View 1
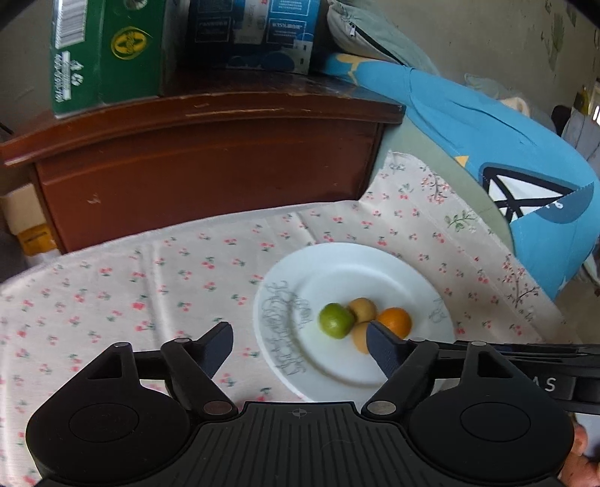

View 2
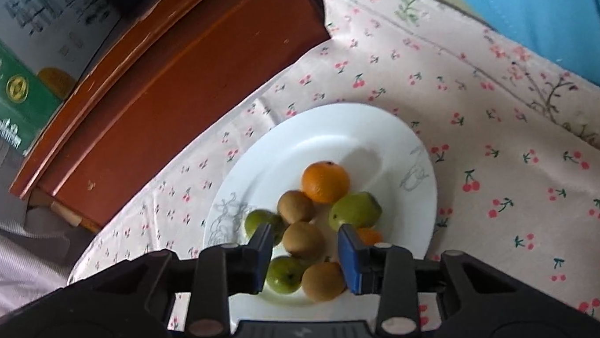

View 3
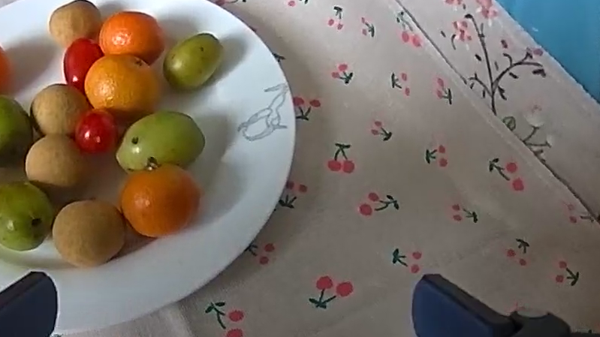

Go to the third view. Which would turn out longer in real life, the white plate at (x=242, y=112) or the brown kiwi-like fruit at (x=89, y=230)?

The white plate

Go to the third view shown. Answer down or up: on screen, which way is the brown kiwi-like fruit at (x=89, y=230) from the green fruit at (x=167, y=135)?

Down

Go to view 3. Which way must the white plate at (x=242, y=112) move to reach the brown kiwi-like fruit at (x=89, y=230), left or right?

Left

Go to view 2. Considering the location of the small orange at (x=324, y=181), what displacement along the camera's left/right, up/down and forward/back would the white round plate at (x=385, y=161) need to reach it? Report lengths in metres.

Left 0.047 metres, down 0.014 metres, back 0.009 metres

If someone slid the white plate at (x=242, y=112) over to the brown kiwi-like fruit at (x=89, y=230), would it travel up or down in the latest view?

Down

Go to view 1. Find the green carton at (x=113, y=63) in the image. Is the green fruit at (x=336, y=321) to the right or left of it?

Right

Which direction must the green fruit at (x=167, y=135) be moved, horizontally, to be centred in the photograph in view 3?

Right

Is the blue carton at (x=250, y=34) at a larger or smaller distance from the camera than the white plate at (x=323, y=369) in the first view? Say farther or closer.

Farther

